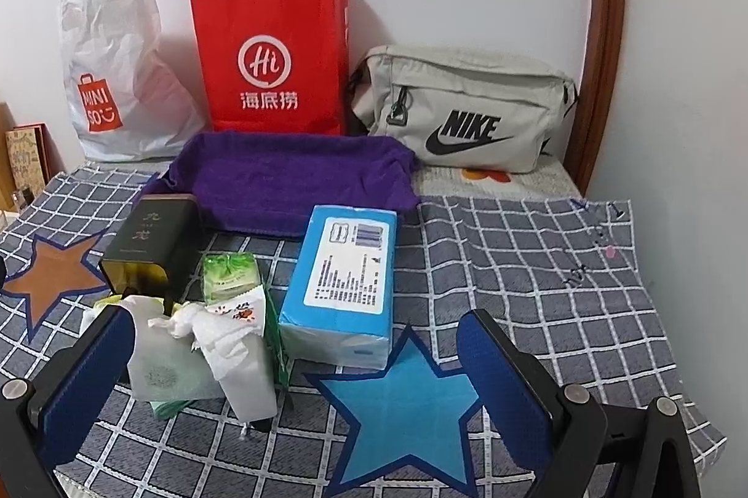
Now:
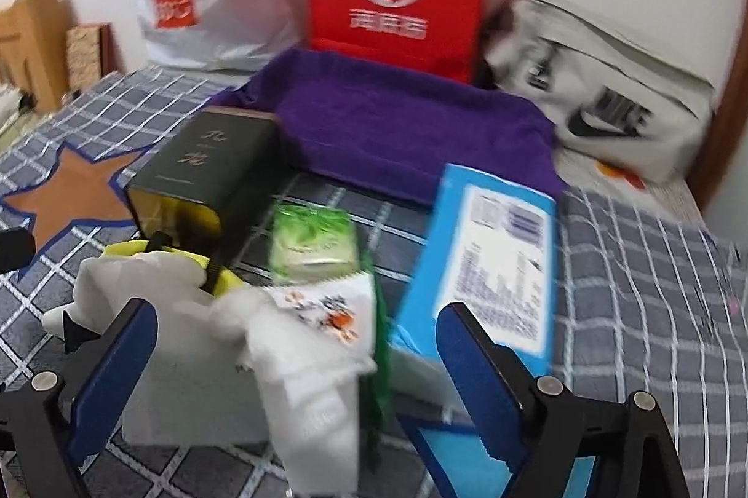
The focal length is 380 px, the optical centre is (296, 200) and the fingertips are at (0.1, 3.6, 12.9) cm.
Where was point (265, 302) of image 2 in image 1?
[200, 309]
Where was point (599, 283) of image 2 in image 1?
[452, 263]
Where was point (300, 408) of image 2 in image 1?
[222, 353]
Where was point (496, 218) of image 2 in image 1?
[346, 236]
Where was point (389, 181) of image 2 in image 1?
[282, 225]
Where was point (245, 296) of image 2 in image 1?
[188, 308]
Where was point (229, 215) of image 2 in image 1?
[172, 269]
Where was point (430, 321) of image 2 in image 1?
[301, 306]
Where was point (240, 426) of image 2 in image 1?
[202, 391]
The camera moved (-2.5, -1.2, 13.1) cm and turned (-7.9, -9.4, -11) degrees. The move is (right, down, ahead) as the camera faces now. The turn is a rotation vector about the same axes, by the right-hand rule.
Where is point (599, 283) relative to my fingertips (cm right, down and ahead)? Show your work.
Match in image 1: (452, 263)
Lens distortion: too large to triangulate
Estimated depth ~ 22.7 cm
Right of the camera ~ 24.3 cm
Down from the camera ~ 6.7 cm
From the fingertips = (right, down, depth) - fingertips = (24.3, 6.7, 22.7) - (0.1, 3.6, 12.9) = (24.2, 3.1, 9.8) cm
Is that point where the fingertips would close? no
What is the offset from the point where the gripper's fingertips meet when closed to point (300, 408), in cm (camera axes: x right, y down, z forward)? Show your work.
Match in image 1: (222, 353)
Lens distortion: large, but it has little effect on this depth
Corrected for the turn = (222, 353) rotated by (7.9, 9.4, 11) degrees = (266, 283)
Shift in y = 283 - 408 = -125 px
Pixels from centre = 283 - 200 = 83 px
Depth = (focal length * move down - pixels from centre * move ahead) / shift = (380 * (-1.2) - 83 * 13.1) / (-125) = (-456 - 1087.3) / (-125) = -1543.3 / (-125) = 12.3 cm
Right of the camera ~ 0.2 cm
Down from the camera ~ 7.5 cm
From the fingertips = (right, down, depth) - fingertips = (0.2, 7.5, 12.3) - (0.1, 3.6, 12.9) = (0.1, 3.9, -0.6) cm
Is that point where the fingertips would close? no
